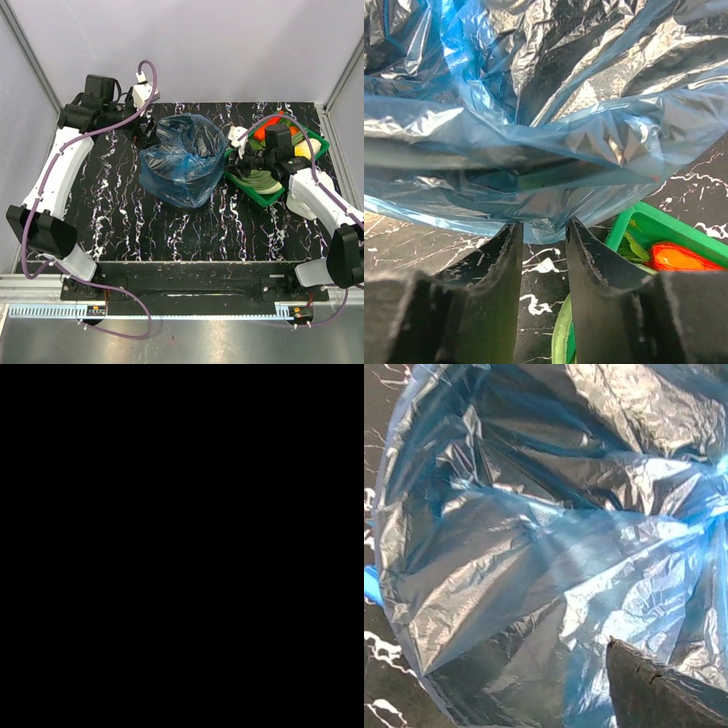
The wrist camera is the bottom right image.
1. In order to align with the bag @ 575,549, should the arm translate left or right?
Looks like right.
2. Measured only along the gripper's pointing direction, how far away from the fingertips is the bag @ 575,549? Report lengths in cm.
5.1 cm or so.
